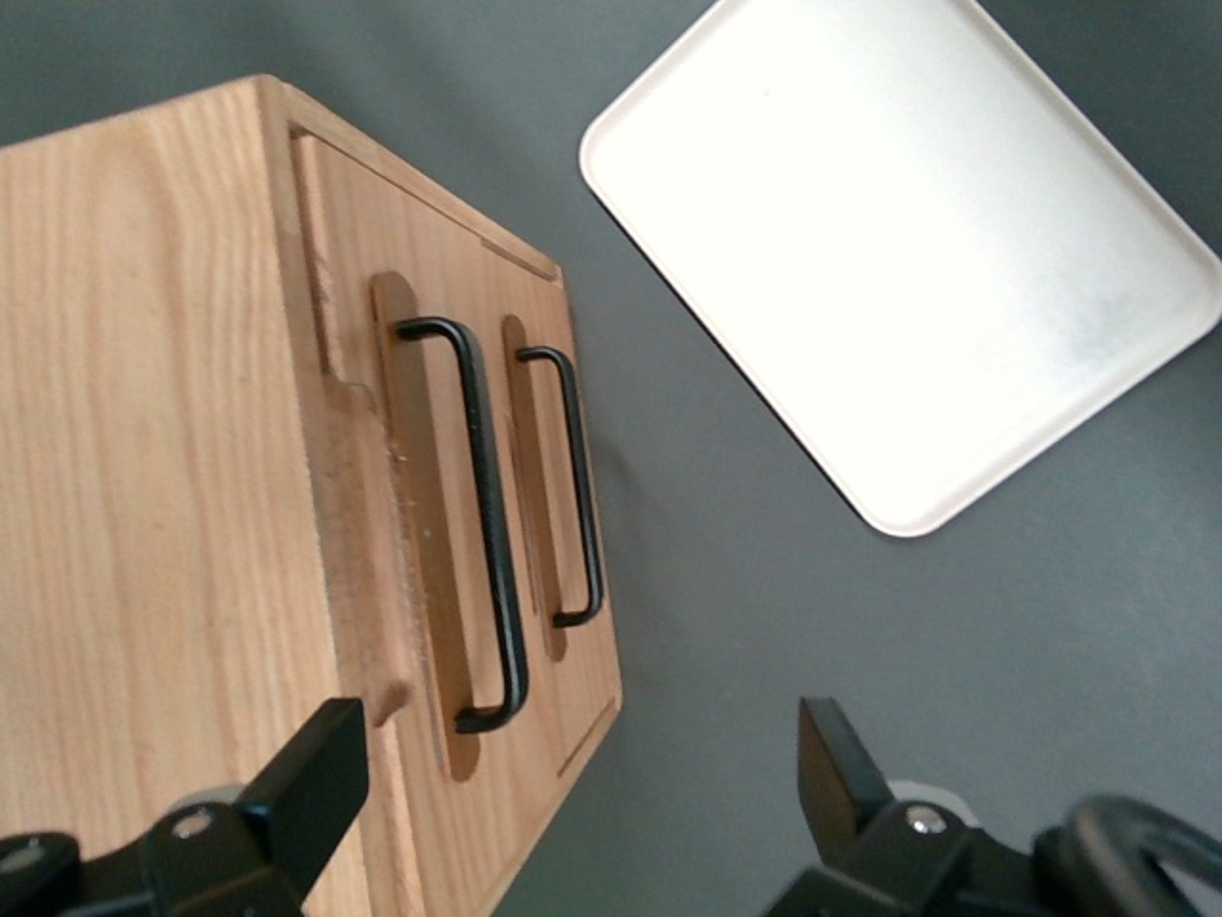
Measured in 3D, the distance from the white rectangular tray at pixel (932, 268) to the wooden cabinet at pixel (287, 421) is 16.9 in.
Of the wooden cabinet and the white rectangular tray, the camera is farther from the white rectangular tray.
